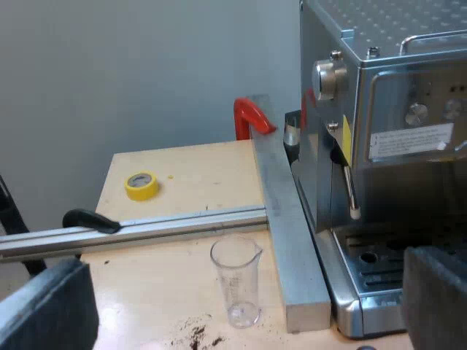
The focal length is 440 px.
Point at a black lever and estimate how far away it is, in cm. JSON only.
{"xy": [87, 219], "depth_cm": 64.9}
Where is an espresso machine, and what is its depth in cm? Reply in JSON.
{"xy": [379, 146], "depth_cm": 37.6}
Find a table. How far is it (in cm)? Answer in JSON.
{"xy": [182, 175], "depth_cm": 79.1}
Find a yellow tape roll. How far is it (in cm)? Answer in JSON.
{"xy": [142, 184], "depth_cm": 74.9}
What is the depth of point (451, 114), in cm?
36.3
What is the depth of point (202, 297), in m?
0.568
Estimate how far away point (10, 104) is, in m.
1.067
